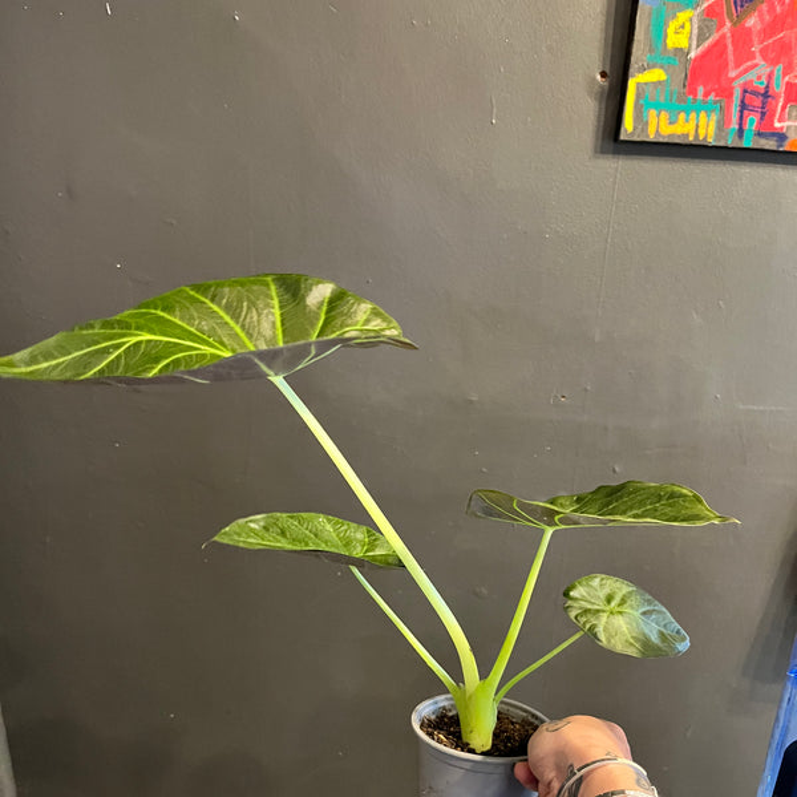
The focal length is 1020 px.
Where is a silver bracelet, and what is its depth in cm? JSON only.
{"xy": [607, 763], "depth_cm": 80.2}
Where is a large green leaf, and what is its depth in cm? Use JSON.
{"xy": [601, 508], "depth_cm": 82.0}
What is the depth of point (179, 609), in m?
1.182
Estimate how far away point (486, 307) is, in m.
1.113
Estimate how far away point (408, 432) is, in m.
1.138
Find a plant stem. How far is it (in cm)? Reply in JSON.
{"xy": [388, 533], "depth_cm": 82.5}
